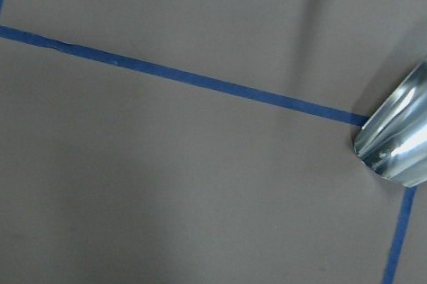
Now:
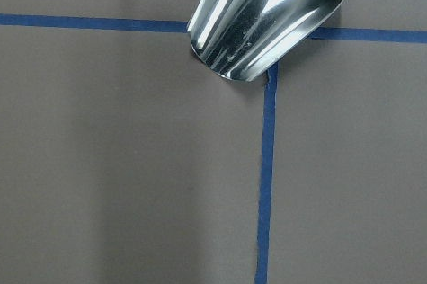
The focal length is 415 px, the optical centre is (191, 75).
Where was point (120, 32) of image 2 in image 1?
[283, 111]
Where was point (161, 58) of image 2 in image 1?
[317, 143]
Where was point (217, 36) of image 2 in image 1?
[381, 138]
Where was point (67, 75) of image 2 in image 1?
[223, 141]
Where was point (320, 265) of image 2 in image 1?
out of view
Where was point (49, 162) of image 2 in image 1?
[189, 222]
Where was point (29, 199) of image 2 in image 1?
[161, 255]
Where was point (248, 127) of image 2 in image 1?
[384, 222]
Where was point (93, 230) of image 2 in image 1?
out of view
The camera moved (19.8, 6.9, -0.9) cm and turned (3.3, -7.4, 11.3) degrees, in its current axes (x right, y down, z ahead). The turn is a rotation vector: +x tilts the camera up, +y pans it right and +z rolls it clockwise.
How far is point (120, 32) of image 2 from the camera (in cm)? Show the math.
Match in image 1: (283, 111)
Lens distortion: small
Corrected for the turn = (283, 111) rotated by (-3.3, 7.4, -11.3) degrees = (350, 112)
Parallax in x = 350 − 120 = 230 px
Pixels from centre = 350 − 191 = 159 px
Depth = (focal length × move right − pixels from centre × move ahead) ÷ parallax = (415 × 19.8 − 159 × (-0.9)) ÷ 230 = (8217 − (-143.1)) ÷ 230 = 8360.1 ÷ 230 = 36.3 cm
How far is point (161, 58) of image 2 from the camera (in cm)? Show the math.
Match in image 1: (317, 143)
Lens distortion: small
Corrected for the turn = (317, 143) rotated by (-3.3, 7.4, -11.3) degrees = (394, 139)
Parallax in x = 394 − 161 = 233 px
Pixels from centre = 394 − 191 = 203 px
Depth = (focal length × move right − pixels from centre × move ahead) ÷ parallax = (415 × 19.8 − 203 × (-0.9)) ÷ 233 = (8217 − (-182.7)) ÷ 233 = 8399.7 ÷ 233 = 36.1 cm
